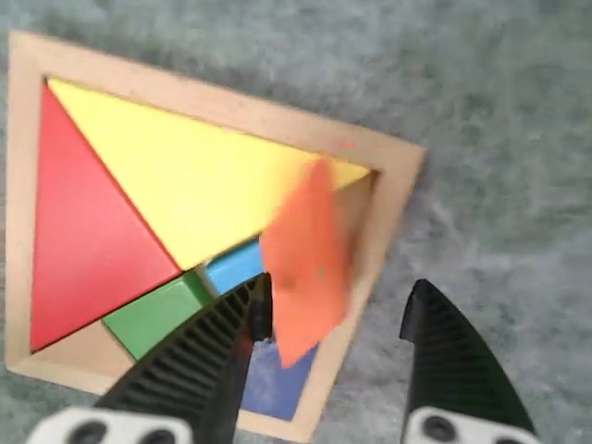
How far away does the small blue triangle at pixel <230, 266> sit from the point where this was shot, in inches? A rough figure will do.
Depth: 5 inches.
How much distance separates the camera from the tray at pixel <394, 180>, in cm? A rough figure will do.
The depth is 13 centimetres.
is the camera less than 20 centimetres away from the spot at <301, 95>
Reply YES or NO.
YES
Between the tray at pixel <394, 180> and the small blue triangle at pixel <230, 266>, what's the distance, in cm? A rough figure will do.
Best guess: 6 centimetres.
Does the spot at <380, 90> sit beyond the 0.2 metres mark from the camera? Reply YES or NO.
NO
